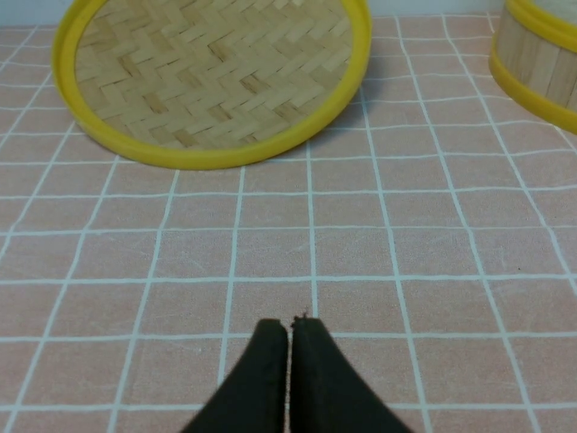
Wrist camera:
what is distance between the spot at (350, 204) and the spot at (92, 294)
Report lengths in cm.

About 17.1 cm.

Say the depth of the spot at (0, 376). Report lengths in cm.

About 26.7 cm.

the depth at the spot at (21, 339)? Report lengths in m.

About 0.284 m.

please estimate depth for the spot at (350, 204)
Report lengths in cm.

About 36.3 cm.

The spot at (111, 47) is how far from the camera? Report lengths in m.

About 0.470 m.

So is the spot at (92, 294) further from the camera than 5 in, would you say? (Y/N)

Y.

